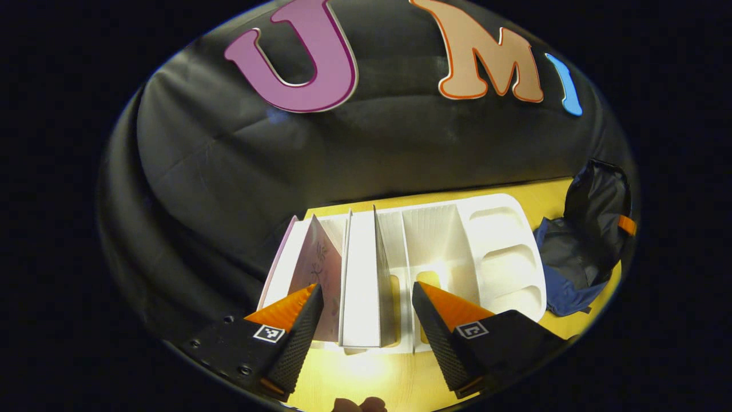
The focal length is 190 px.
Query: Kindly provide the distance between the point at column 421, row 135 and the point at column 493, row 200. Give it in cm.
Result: 21.3 cm
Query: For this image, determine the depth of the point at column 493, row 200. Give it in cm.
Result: 21.9 cm
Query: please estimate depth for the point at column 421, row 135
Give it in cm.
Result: 34.1 cm
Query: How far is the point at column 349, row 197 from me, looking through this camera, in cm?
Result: 52.7 cm
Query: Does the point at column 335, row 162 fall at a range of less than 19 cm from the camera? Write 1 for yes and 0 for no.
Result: 0
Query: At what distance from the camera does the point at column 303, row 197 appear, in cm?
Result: 51.7 cm
